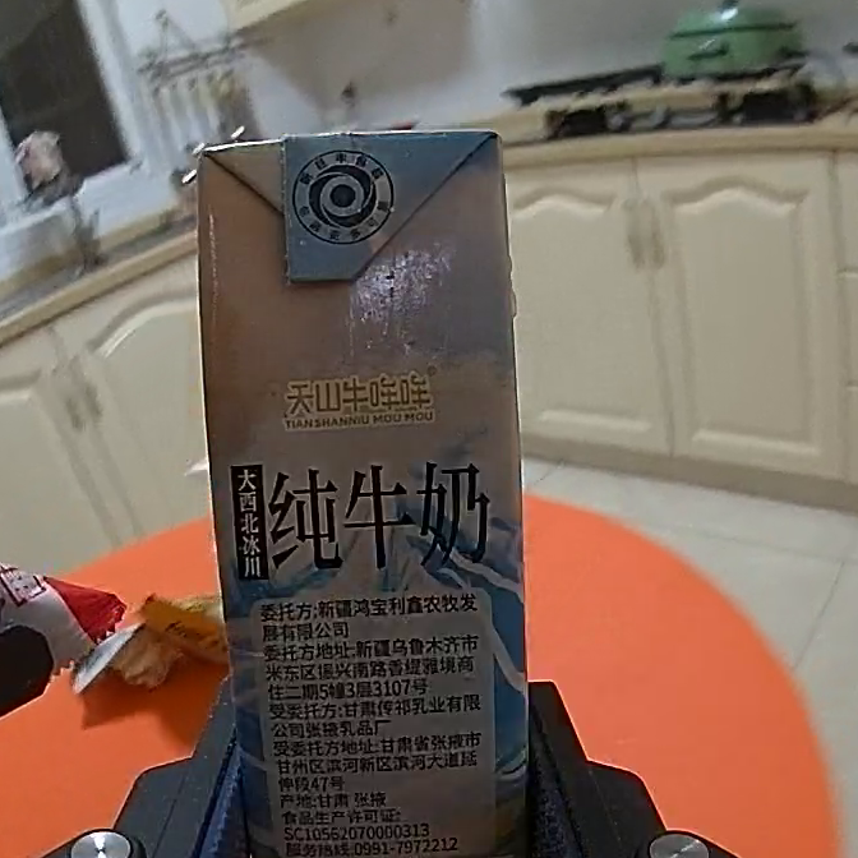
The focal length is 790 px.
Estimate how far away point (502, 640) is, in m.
0.095
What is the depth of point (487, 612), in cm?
9.5
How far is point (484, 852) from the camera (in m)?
0.097
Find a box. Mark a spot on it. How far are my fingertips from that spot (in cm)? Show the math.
Where the fingertips would meet: at (386, 728), depth ≈ 12.9 cm
Box: at (351, 257), depth ≈ 9.0 cm
Forward = object depth − fingertip depth = 9.0 − 12.9 = -3.9 cm
Right of the fingertips ≈ -0.4 cm
Down from the fingertips ≈ -6.7 cm
Distance = √(forward² + right² + down²) = √((-3.9)² + (-0.4)² + (-6.7)²) = 7.8 cm
